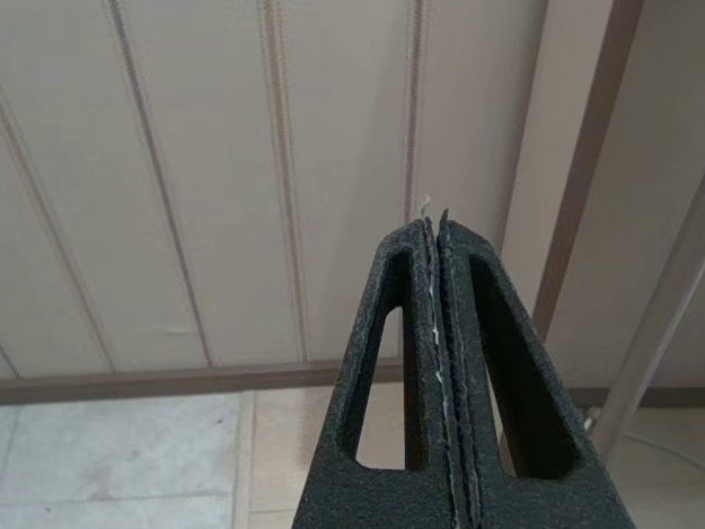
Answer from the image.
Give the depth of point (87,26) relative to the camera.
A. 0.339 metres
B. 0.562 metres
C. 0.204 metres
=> B. 0.562 metres
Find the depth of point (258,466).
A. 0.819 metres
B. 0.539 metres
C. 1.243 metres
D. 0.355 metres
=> A. 0.819 metres
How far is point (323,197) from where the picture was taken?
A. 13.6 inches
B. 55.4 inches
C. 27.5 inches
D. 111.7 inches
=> C. 27.5 inches
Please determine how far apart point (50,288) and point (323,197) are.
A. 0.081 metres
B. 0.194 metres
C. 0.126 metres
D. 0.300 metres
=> D. 0.300 metres
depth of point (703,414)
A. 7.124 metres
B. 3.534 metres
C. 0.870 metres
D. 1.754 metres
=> C. 0.870 metres
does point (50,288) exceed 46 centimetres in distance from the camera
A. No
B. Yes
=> B. Yes
